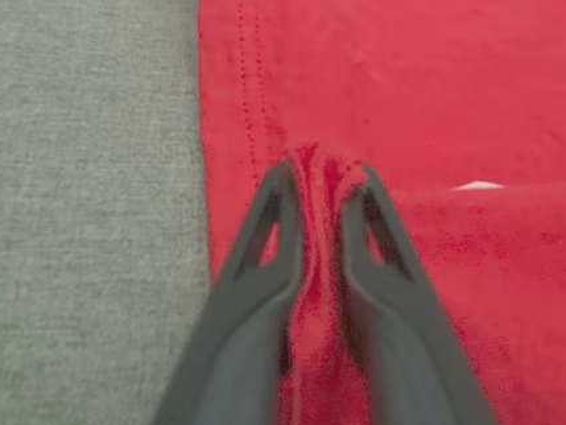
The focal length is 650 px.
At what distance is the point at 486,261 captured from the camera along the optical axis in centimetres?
14.0

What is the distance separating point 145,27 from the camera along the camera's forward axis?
20.5cm

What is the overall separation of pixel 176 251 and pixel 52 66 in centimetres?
7.5

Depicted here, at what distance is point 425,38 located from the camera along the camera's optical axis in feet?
0.694

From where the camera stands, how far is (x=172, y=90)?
18.5cm

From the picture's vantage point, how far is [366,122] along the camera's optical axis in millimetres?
179

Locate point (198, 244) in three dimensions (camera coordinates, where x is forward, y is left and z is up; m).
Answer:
(0.152, 0.019, -0.007)

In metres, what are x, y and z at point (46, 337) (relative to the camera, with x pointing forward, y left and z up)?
(0.135, 0.046, -0.024)

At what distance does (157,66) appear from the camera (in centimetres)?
19.2

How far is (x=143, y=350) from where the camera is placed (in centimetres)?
13.4

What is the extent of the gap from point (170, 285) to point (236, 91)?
58 mm

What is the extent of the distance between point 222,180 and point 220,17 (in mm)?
60

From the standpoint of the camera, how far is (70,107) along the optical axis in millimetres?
177

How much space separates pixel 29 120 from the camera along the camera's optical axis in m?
0.172

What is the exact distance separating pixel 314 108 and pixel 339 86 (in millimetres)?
14

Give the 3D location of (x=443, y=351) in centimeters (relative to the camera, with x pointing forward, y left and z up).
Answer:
(7.1, -1.8, -1.5)
